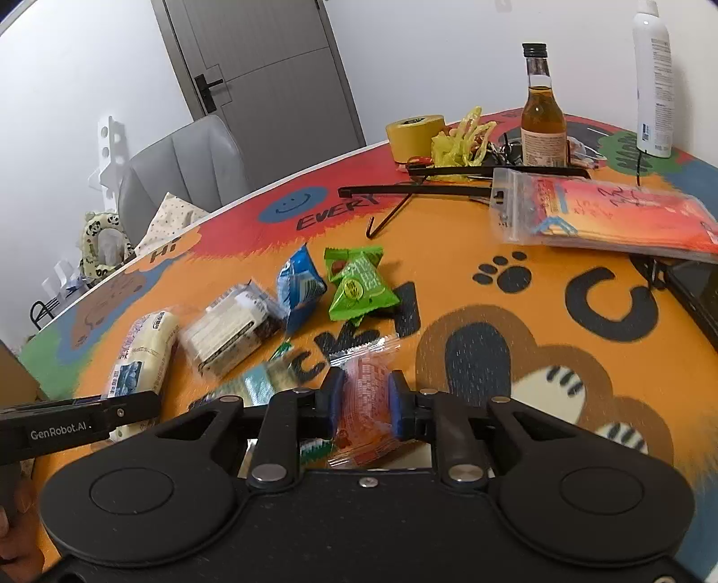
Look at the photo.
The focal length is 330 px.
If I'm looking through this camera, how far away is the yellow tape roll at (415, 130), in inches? Approximately 15.2in.
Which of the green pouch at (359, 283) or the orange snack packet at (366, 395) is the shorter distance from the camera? The orange snack packet.
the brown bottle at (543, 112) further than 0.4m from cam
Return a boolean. False
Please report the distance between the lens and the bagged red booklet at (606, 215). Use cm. Approximately 19.9cm.
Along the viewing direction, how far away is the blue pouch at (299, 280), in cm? Approximately 21.6cm.
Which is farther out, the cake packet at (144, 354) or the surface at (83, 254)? The surface at (83, 254).
